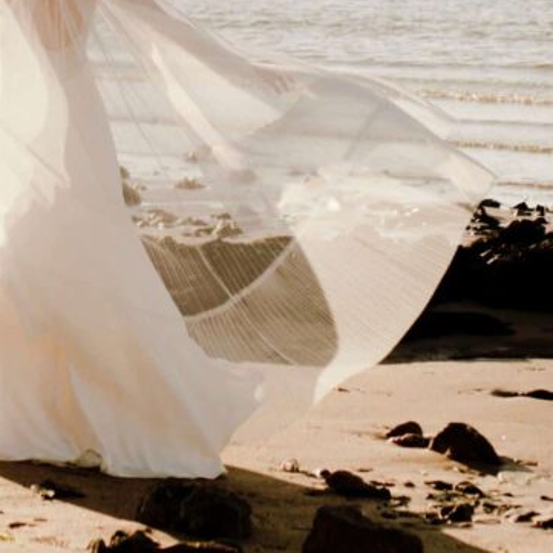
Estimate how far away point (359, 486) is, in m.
5.359
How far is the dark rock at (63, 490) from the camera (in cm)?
522.7
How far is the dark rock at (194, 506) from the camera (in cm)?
488.7
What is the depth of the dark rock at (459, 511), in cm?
514.1
